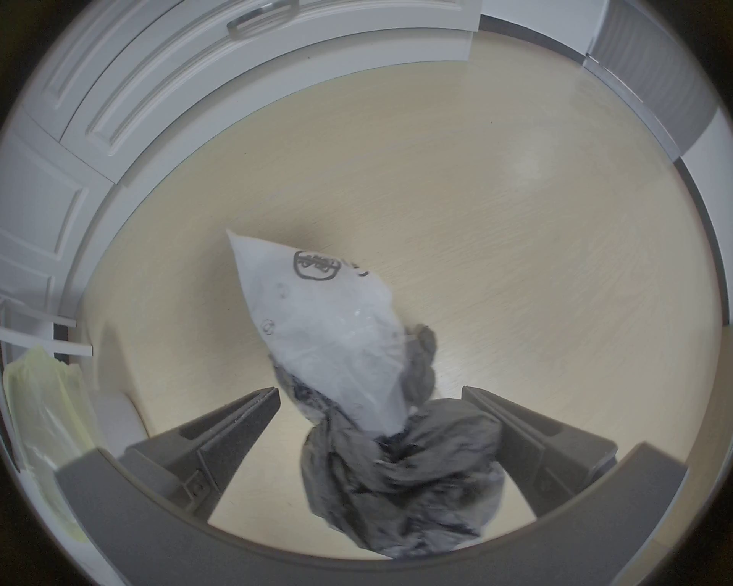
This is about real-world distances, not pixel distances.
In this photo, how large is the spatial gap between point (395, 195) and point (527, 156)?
0.198 m

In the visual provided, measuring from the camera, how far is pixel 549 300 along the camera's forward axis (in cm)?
14.3

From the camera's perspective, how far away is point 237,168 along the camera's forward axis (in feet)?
0.713

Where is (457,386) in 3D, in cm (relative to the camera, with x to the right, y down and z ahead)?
(7.3, 7.4, 13.9)

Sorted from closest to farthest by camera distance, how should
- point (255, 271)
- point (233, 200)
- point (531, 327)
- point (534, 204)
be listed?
point (255, 271), point (531, 327), point (534, 204), point (233, 200)

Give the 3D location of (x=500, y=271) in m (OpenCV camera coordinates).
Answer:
(0.118, -0.019, 0.154)

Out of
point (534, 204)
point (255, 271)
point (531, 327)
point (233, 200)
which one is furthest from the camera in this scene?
point (233, 200)

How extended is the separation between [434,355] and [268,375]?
141 millimetres

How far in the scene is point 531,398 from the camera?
12.8 cm

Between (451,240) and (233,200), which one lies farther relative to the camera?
(233,200)

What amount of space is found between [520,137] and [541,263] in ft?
0.649

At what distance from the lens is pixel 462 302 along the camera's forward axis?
152 mm

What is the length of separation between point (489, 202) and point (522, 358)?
15.0cm

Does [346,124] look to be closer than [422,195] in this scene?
No

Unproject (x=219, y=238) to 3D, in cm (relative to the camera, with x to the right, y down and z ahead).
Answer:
(-17.0, -6.3, 19.3)

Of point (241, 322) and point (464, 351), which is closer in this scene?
point (464, 351)

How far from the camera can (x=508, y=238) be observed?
159 mm

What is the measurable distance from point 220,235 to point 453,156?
28.1 centimetres

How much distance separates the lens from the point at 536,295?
0.146 meters

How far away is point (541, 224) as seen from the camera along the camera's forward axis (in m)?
0.159

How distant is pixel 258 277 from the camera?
9.4cm

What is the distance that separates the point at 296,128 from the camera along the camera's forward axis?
22.2cm

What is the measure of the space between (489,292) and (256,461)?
26.5 cm
